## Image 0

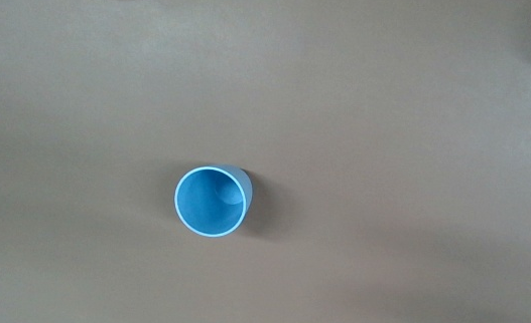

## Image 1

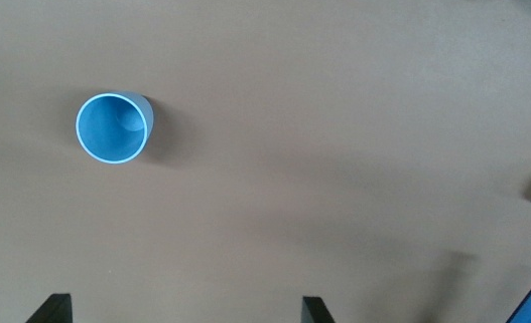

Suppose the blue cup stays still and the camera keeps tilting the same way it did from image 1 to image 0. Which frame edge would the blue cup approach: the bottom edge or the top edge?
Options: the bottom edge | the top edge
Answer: the bottom edge
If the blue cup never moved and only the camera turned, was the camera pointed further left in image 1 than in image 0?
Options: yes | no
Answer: no
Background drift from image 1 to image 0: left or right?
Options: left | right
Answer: right
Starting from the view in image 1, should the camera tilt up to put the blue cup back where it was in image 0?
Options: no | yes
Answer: yes
